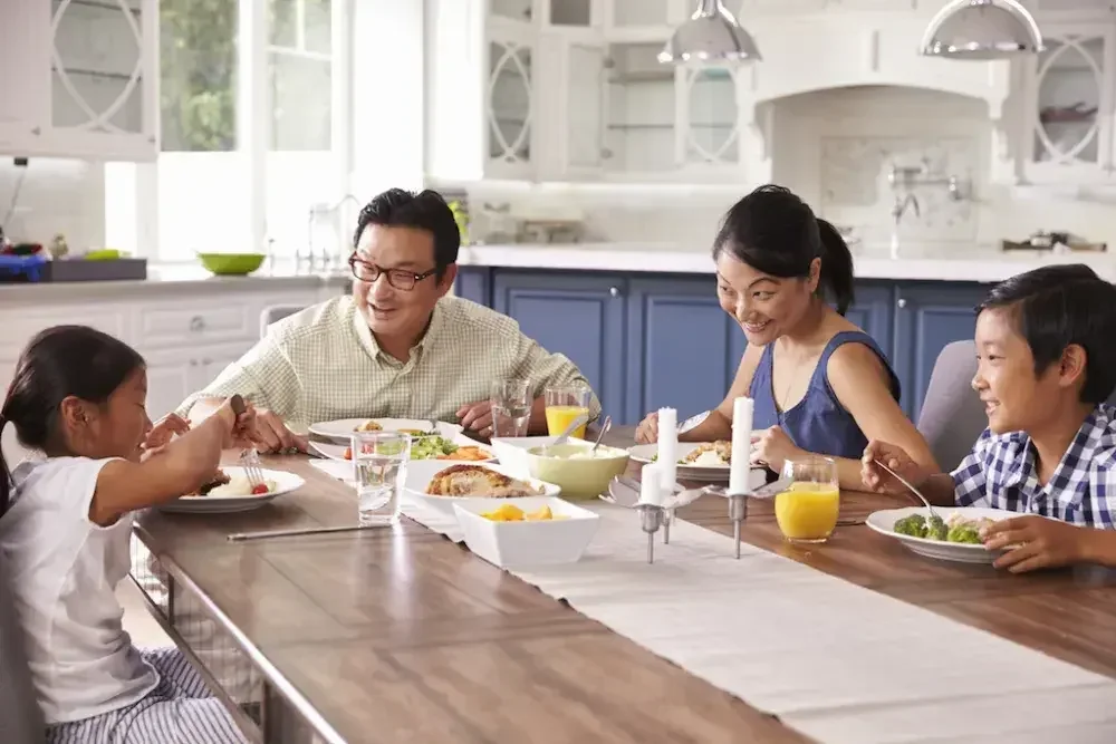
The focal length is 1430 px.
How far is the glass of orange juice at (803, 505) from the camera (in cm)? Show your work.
Edges: (806, 458), (806, 543)
Real span ~ 10.9 cm
Apparent span = 543 - 458 = 85 px
Depth = focal length * real span / apparent span = 1430 * 10.9 / 85 = 183.4 cm
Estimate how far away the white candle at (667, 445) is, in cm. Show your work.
Edges: (668, 407), (666, 494)
Real span ~ 11.1 cm
Apparent span = sqrt((668 - 666)**2 + (494 - 407)**2) = 87 px
Depth = focal length * real span / apparent span = 1430 * 11.1 / 87 = 182.4 cm
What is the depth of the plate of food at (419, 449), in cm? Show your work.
Edges: (310, 446), (486, 449)
Real span ~ 28.6 cm
Apparent span = sqrt((486 - 310)**2 + (449 - 446)**2) = 176 px
Depth = focal length * real span / apparent span = 1430 * 28.6 / 176 = 232.4 cm
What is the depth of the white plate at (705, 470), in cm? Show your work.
Edges: (633, 461), (760, 466)
Real span ~ 20.6 cm
Apparent span = sqrt((760 - 633)**2 + (466 - 461)**2) = 127 px
Depth = focal length * real span / apparent span = 1430 * 20.6 / 127 = 232.0 cm
